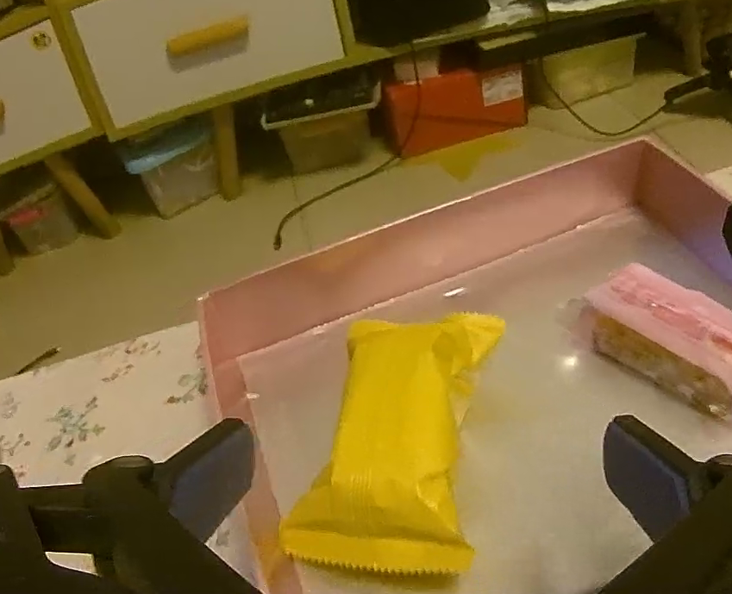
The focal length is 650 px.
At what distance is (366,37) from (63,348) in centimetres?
63.5

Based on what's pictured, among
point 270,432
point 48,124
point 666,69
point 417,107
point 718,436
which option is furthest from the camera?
point 666,69

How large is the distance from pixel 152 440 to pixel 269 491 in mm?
80

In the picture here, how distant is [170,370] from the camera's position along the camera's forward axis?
0.33 m

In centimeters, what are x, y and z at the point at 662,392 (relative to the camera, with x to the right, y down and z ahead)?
(12.7, 4.3, 25.6)

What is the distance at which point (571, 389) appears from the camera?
0.889 feet

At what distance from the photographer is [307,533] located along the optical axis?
0.740ft

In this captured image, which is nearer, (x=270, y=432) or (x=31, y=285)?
(x=270, y=432)

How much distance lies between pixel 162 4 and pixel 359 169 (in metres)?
0.42

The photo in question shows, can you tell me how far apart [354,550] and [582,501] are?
0.293 ft

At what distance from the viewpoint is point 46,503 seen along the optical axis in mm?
87

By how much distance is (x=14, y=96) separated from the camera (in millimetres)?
820

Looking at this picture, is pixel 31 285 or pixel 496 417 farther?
pixel 31 285

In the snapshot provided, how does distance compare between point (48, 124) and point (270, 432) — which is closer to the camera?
point (270, 432)

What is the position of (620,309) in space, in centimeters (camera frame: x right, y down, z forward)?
(10.7, 0.6, 25.8)

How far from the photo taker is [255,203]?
1.03m

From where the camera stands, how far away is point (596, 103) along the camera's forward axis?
103.8 centimetres

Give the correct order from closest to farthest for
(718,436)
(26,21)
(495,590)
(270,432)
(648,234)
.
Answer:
(495,590) < (718,436) < (270,432) < (648,234) < (26,21)

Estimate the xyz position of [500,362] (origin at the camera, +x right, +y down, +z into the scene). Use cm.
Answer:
(6.1, 3.0, 29.0)

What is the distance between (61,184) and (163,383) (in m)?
0.78

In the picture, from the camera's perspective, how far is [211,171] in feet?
3.37

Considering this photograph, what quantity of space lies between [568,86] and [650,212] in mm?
773

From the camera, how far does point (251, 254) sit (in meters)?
0.94
